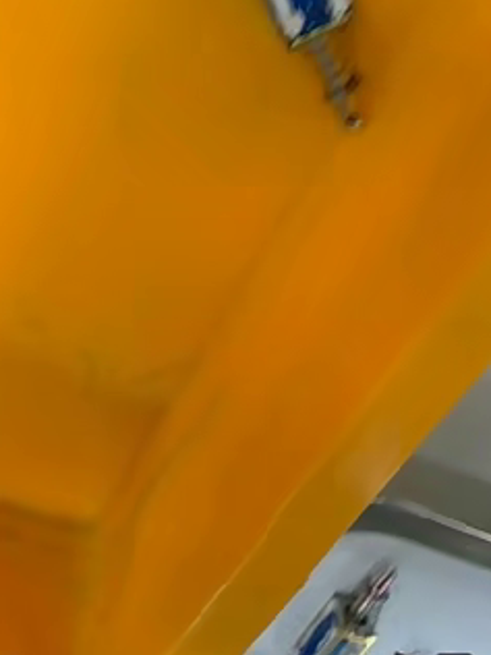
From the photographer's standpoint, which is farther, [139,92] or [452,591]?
[452,591]

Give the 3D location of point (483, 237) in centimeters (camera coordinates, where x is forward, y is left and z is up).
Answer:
(13.1, -3.8, 1.4)

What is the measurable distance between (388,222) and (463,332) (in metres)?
0.03

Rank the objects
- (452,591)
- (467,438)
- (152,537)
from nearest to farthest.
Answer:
(152,537)
(467,438)
(452,591)

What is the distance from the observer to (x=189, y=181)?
0.19 metres

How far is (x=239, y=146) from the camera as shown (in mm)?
184

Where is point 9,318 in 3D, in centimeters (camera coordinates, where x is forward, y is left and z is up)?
(20.4, 6.0, 0.2)

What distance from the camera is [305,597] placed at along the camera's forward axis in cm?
27.7

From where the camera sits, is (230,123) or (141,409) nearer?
(230,123)

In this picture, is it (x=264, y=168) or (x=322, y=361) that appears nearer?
(x=322, y=361)

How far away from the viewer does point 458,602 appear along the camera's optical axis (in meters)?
0.29

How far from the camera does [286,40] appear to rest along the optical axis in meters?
0.16

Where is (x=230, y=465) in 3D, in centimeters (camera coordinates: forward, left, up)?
(18.1, 0.3, -3.0)

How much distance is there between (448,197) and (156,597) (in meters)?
0.11

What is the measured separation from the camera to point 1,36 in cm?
16.5

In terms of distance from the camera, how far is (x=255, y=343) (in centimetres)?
19.3

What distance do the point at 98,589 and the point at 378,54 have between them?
15.5 centimetres

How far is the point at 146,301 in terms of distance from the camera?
0.20 m

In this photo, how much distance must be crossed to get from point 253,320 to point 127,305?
0.108ft

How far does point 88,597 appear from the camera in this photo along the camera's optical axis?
224mm

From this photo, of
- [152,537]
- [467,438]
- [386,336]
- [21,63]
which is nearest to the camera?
[386,336]

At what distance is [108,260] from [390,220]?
73 mm

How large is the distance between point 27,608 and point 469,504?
136 mm
